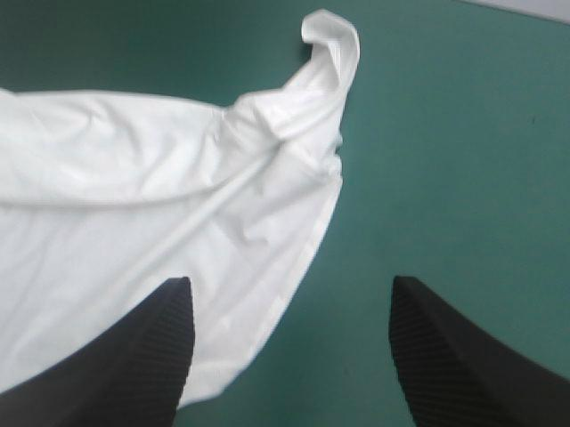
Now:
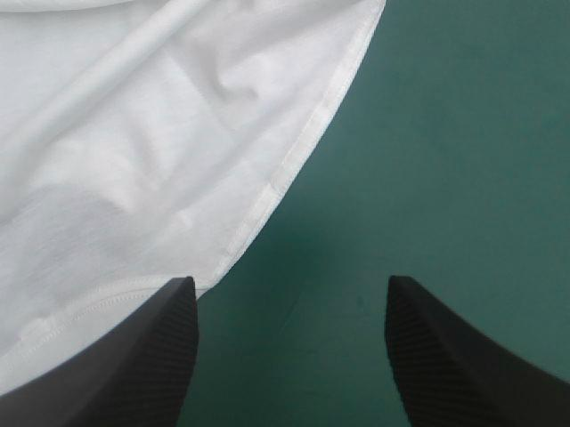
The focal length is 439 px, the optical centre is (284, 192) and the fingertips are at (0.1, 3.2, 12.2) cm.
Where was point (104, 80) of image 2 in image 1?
[174, 241]
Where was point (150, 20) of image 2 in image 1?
[201, 204]
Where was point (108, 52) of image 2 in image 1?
[176, 225]
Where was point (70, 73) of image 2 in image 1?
[152, 238]
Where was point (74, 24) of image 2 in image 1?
[154, 210]
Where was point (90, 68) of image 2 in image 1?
[166, 235]
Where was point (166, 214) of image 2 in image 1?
[212, 321]
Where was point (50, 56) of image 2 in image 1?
[140, 229]
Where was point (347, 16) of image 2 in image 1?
[320, 191]
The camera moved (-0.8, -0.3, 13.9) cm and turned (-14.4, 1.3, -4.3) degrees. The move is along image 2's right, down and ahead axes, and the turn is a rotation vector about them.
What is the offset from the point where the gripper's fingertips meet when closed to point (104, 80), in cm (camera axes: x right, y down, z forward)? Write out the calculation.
In image 1: (174, 241)
Lens distortion: small
Corrected for the turn = (174, 241) rotated by (14.4, -1.3, 4.3) degrees = (163, 121)
Parallax in x = 163 - 104 = 59 px
Pixels from centre = 163 - 284 = -121 px
Depth = (focal length · move right - pixels from centre · move ahead) / parallax = (439 · (-0.8) - (-121) · 13.9) / 59 = (-351.2 - (-1681.9)) / 59 = 1330.7 / 59 = 22.6 cm
Right of the camera = (x - centre x) · depth / focal length = (104 - 284) · 22.6 / 439 = -9.3 cm
Down from the camera = (y - centre y) · depth / focal length = (80 - 192) · 22.6 / 439 = -5.8 cm
Offset = (right, down, depth) - fingertips = (-9.3, -5.8, 22.6) - (0.1, 3.2, 12.2) = (-9.4, -9.0, 10.4) cm
Would closing now pinch that exact spot? no
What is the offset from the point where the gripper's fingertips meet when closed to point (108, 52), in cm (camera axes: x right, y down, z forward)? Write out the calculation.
In image 1: (176, 225)
Lens distortion: small
Corrected for the turn = (176, 225) rotated by (14.4, -1.3, 4.3) degrees = (166, 105)
Parallax in x = 166 - 108 = 58 px
Pixels from centre = 166 - 284 = -118 px
Depth = (focal length · move right - pixels from centre · move ahead) / parallax = (439 · (-0.8) - (-118) · 13.9) / 58 = (-351.2 - (-1640.2)) / 58 = 1289 / 58 = 22.2 cm
Right of the camera = (x - centre x) · depth / focal length = (108 - 284) · 22.2 / 439 = -8.9 cm
Down from the camera = (y - centre y) · depth / focal length = (52 - 192) · 22.2 / 439 = -7.1 cm
Offset = (right, down, depth) - fingertips = (-8.9, -7.1, 22.2) - (0.1, 3.2, 12.2) = (-9.0, -10.3, 10.0) cm
Would closing now pinch that exact spot? no
